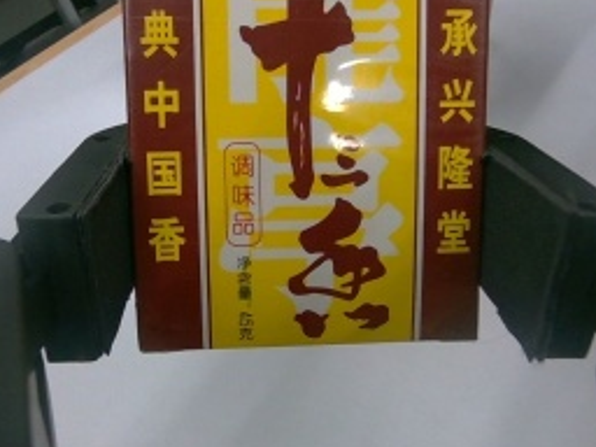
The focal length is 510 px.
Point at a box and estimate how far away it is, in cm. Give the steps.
Pixel: (306, 3)
Opposite edges: (131, 126), (483, 126)
Size in the image = 483 - 131 = 352 px
Physical size ≈ 5.5 cm
Distance from the camera = focal length · physical size / size in the image = 510 · 5.5 / 352 = 8.0 cm
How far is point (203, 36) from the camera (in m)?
0.08
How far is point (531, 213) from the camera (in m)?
0.07
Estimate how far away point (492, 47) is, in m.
0.33
